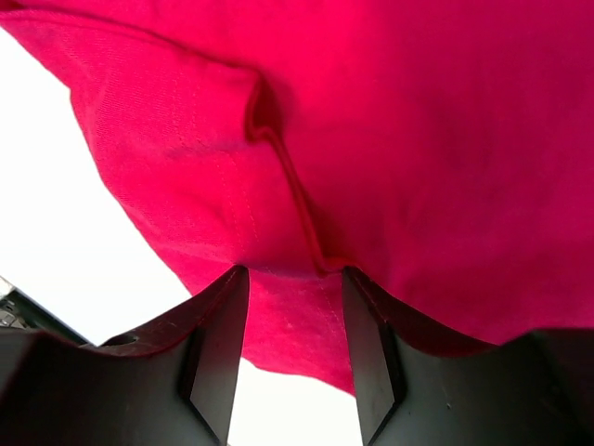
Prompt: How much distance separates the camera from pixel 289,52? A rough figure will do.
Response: Its depth is about 10 cm.

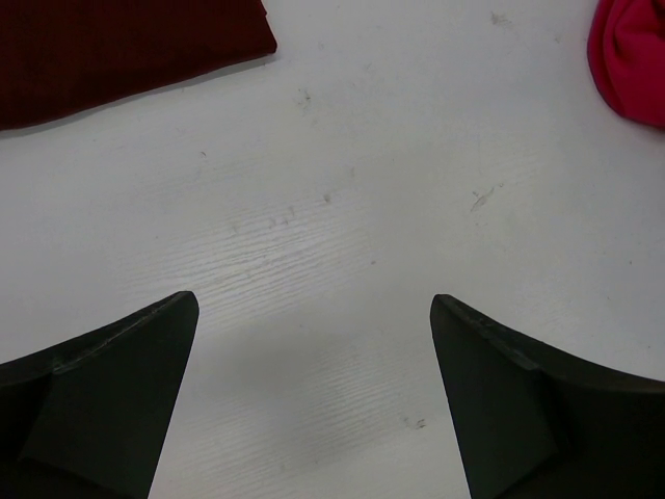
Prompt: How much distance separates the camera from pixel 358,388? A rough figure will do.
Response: Its depth is about 31 cm.

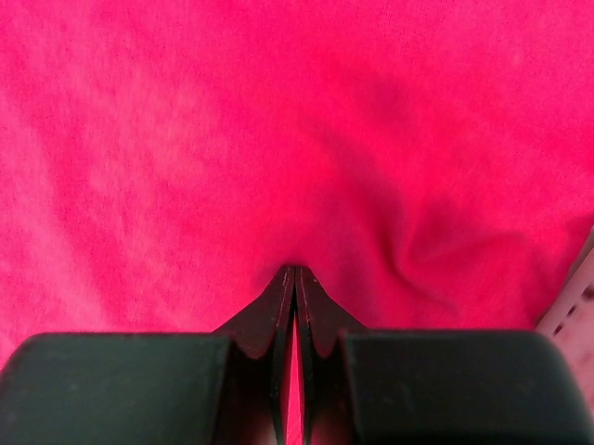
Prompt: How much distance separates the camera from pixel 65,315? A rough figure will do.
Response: Its depth is about 14 cm.

